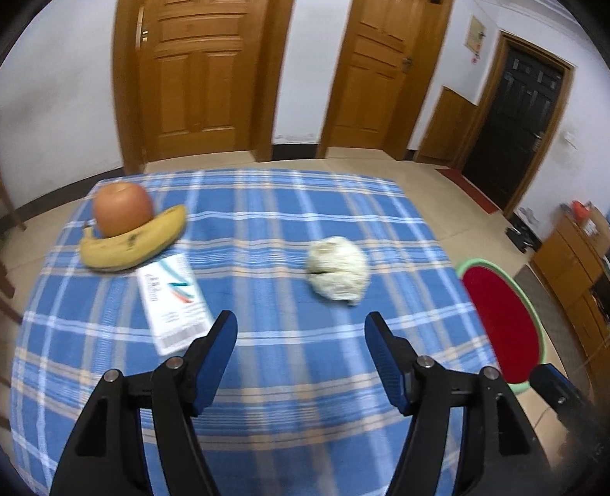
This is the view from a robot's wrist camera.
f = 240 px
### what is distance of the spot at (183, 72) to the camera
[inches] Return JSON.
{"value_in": 41.3}

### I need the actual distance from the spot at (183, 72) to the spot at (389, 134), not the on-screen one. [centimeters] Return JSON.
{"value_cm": 187.5}

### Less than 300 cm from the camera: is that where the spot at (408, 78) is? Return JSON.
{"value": true}

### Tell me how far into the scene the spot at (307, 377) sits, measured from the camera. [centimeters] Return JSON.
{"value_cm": 16.6}

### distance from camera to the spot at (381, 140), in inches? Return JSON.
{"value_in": 83.0}

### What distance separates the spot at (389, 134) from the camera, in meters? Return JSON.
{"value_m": 2.054}

